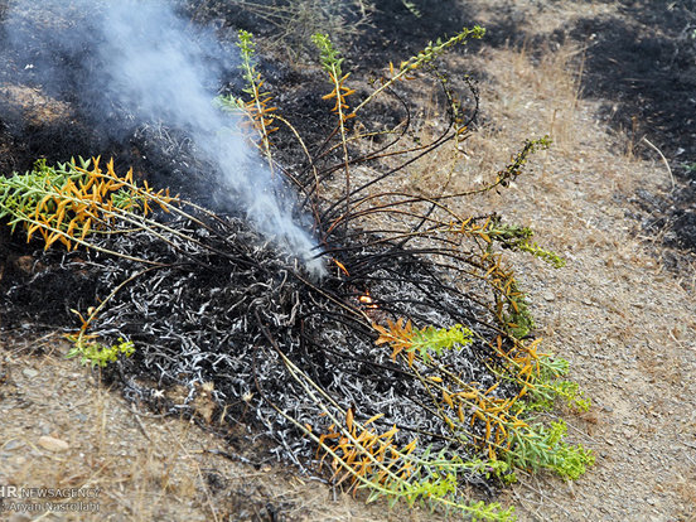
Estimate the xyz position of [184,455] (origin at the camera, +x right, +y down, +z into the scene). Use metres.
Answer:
(-0.55, 0.65, 2.25)

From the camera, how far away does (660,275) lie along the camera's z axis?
14.0ft

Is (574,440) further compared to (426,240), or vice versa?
(426,240)

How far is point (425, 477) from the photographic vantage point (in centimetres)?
249

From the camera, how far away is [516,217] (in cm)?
440

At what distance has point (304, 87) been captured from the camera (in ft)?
15.9

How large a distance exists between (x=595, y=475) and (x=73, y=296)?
2282 millimetres

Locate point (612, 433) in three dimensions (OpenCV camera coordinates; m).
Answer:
(1.23, 0.80, 3.12)

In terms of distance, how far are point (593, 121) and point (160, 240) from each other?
412 centimetres

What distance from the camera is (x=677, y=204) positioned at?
490 centimetres

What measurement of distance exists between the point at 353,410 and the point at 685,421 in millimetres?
1795

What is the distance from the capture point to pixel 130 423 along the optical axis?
2.29m

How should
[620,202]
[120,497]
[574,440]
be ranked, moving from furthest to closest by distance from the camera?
1. [620,202]
2. [574,440]
3. [120,497]

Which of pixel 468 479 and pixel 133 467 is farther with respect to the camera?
pixel 468 479

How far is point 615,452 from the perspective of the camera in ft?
9.92

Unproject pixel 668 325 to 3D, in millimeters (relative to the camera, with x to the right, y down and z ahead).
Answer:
(1866, 378, 3897)

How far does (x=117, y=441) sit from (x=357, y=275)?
1.25m

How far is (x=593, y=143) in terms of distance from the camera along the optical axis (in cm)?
540

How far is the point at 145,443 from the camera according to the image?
224cm

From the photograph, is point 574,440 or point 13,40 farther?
point 13,40

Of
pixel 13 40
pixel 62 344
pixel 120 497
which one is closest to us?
pixel 120 497

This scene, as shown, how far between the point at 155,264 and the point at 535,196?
114 inches

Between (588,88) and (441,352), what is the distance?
4.01 metres
